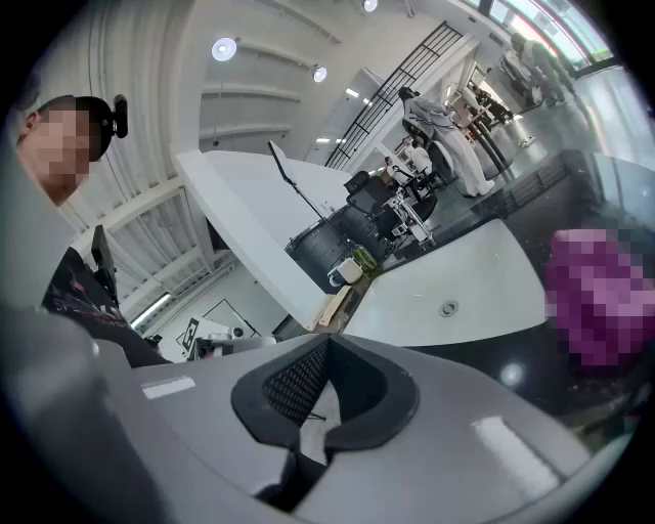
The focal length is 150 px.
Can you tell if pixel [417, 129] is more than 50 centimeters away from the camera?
yep

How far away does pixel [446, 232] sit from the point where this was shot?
39.1 centimeters

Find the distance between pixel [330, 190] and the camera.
276.9 centimeters

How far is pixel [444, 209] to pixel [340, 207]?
163.4 centimeters

